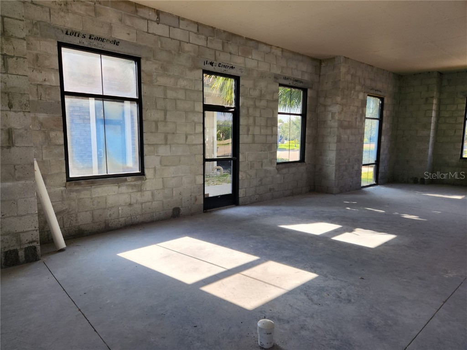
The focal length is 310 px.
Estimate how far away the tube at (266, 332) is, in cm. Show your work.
Endpoints: (266, 318), (265, 349)
Real size ≈ 22.1 cm
Size in the image = √((266 − 265)² + (349 − 318)²) = 31 px
Depth = focal length × real size ÷ size in the image = 310 × 22.1 ÷ 31 = 221.0 cm
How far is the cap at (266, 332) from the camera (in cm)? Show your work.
Endpoints: (266, 318), (265, 349)
Real size ≈ 22.0 cm
Size in the image = √((266 − 265)² + (349 − 318)²) = 31 px
Depth = focal length × real size ÷ size in the image = 310 × 22.0 ÷ 31 = 220.0 cm
